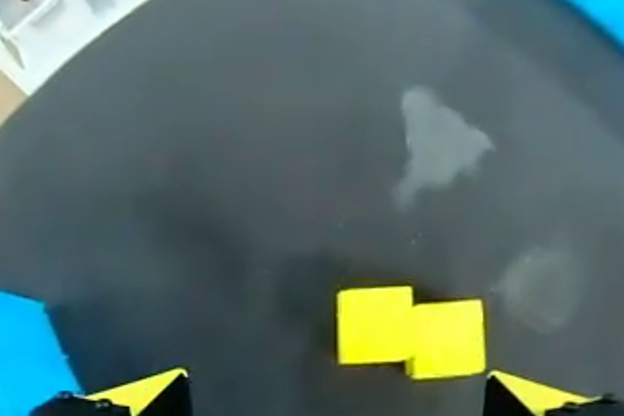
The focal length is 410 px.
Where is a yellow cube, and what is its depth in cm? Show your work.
Location: (375, 316)
Edges: (374, 289), (374, 362)
Apparent size = 362 - 289 = 73 px
True size ~ 3.1 cm
Depth = focal length * true size / apparent size = 410 * 3.1 / 73 = 17.4 cm
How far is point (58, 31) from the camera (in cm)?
94.0
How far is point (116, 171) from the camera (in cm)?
22.5
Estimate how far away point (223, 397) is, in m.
0.183
